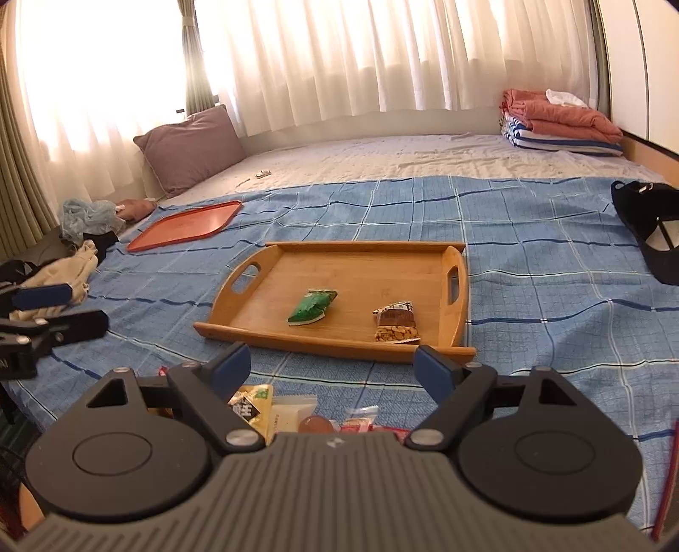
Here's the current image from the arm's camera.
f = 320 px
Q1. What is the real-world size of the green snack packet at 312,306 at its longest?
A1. I'd put the green snack packet at 312,306 at 0.063m.

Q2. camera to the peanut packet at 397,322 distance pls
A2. Looks like 0.377m.

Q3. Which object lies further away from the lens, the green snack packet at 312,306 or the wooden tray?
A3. It's the wooden tray.

